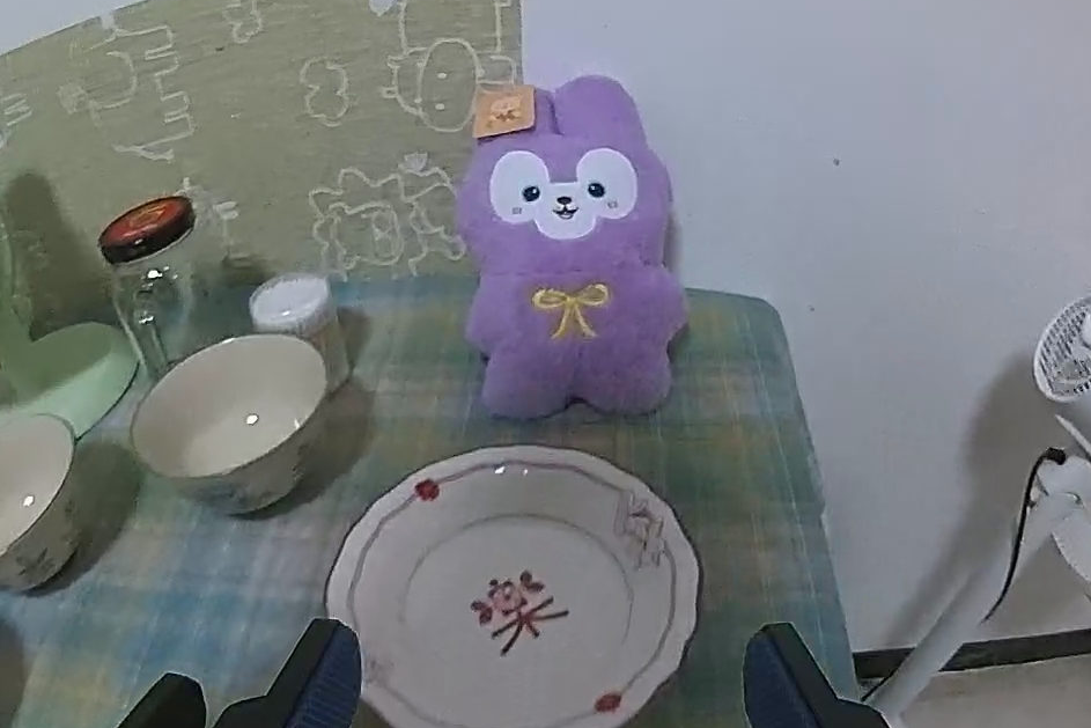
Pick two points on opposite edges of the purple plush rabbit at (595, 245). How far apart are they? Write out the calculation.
Actual size ≈ 11.8 cm
Endpoints: (474, 255), (664, 240)
Apparent size = √((664 - 474)² + (255 - 240)²) = 191 px
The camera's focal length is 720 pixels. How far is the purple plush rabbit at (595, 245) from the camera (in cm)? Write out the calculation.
Distance = focal length × actual size / apparent size = 720 × 11.8 / 191 = 44.5 cm
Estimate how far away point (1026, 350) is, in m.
0.56
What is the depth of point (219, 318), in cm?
46.2
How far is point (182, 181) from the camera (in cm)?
49.8
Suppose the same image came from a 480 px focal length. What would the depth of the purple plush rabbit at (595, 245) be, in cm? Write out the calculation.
Distance = focal length × actual size / apparent size = 480 × 11.8 / 191 = 29.7 cm
